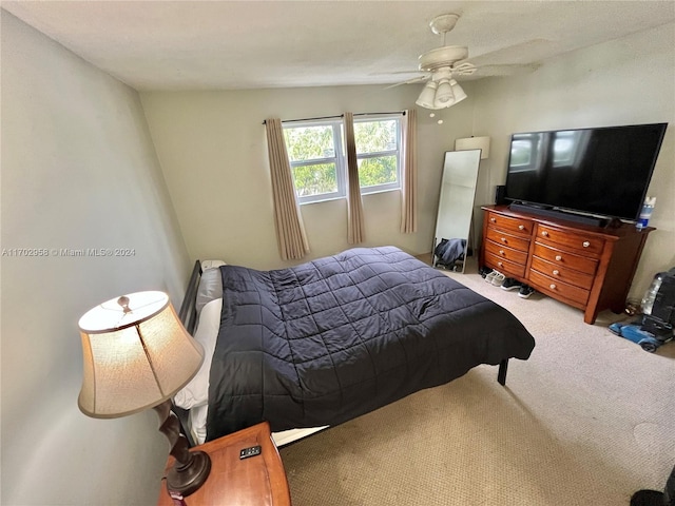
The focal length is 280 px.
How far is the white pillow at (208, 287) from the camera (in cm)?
206.2
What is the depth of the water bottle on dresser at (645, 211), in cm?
219.1
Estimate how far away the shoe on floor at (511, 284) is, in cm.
303.9
